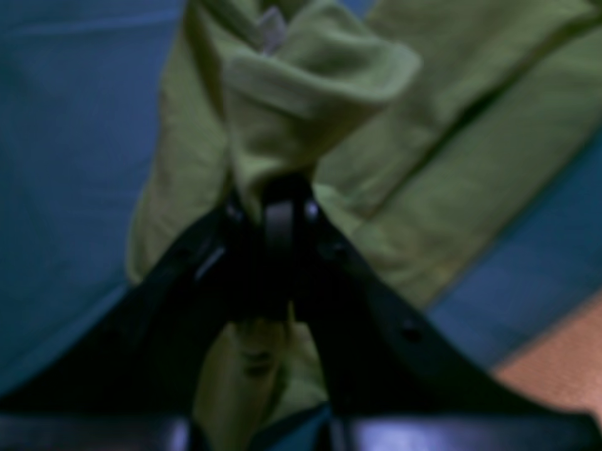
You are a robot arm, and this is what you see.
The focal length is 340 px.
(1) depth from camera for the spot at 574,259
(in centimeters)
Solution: 18.3
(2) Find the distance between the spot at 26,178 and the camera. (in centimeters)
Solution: 24.6
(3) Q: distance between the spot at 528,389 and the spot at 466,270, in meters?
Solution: 0.065
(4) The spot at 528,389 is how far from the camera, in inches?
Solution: 7.1
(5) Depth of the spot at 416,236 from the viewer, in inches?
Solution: 7.5
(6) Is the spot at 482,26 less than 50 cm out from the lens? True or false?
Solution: true
